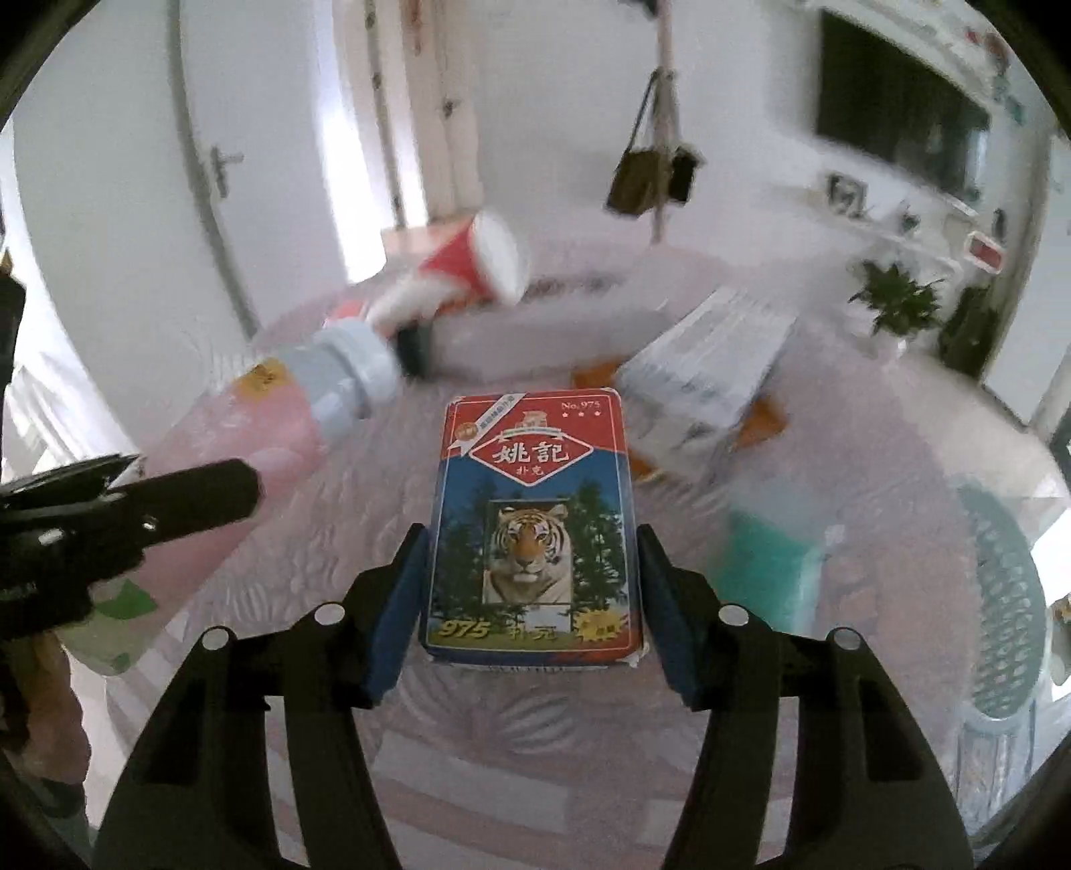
Q1. Assuming grippers parked at each side edge of the image and the closer one picks things up, will the left gripper pick up the bottle at pixel [280, 418]?
A1. Yes.

Q2. From which side should air be blown at the bottle at pixel [280, 418] to move it away from the photo's middle, left or right?
A2. Right.

